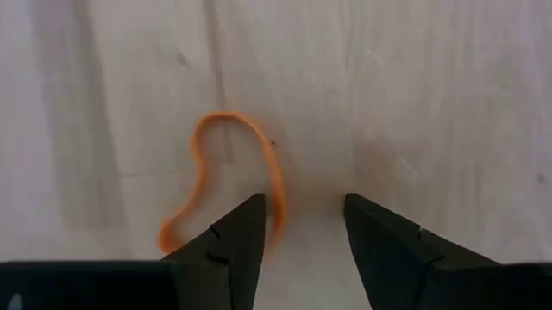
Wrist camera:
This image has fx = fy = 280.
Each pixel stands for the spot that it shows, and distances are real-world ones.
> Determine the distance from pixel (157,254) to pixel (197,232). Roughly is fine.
Estimated: 2 cm.
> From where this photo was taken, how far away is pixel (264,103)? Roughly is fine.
Depth: 11 cm.
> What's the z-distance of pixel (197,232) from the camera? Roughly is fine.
Maybe 12 cm.
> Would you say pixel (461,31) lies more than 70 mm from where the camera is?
Yes.
